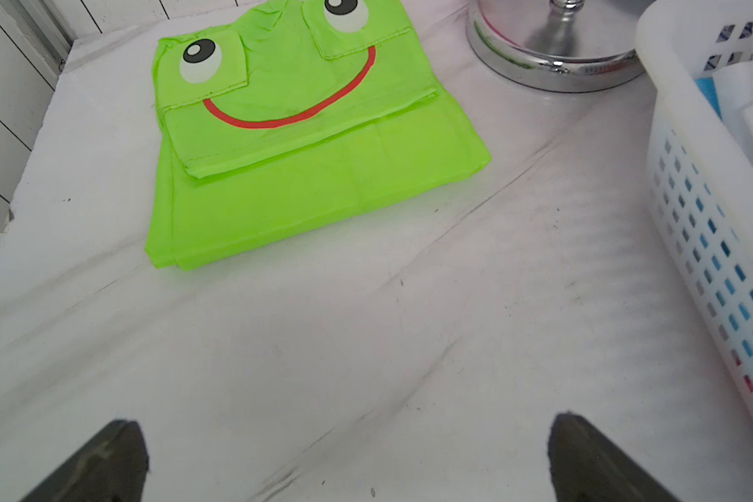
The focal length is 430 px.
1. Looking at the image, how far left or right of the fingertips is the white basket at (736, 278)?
right: 16.8cm
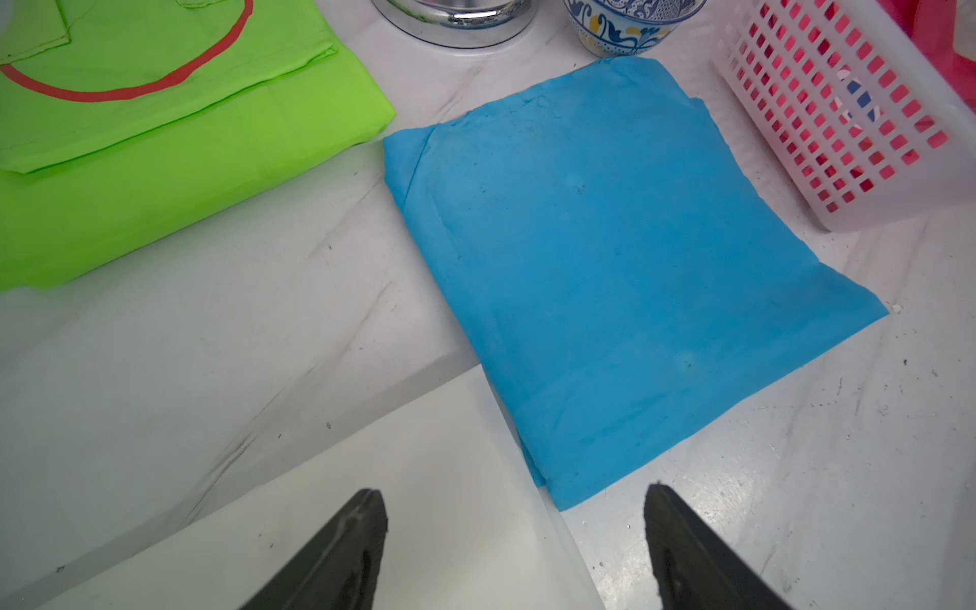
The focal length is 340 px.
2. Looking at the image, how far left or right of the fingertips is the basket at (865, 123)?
right: 22.2cm
